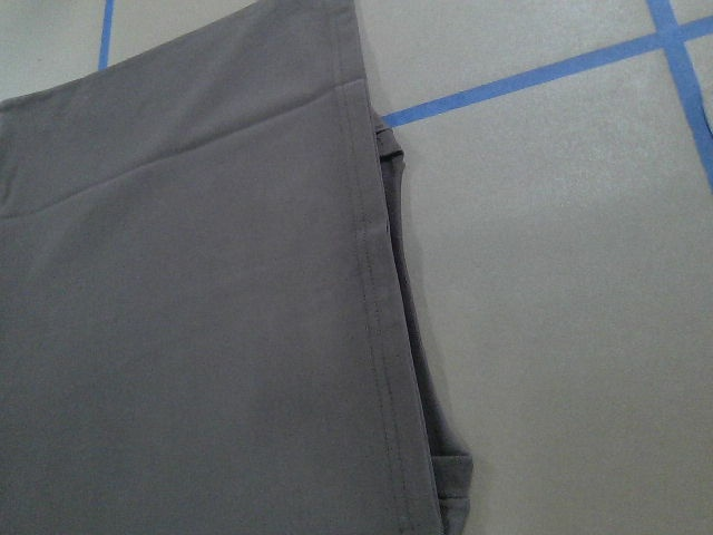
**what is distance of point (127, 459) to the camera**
Measured from the camera, point (127, 459) is 31.3 cm away.

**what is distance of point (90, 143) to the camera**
Point (90, 143) sits 41.4 cm from the camera.

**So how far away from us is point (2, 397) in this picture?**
In camera coordinates, point (2, 397) has a depth of 36.7 cm.

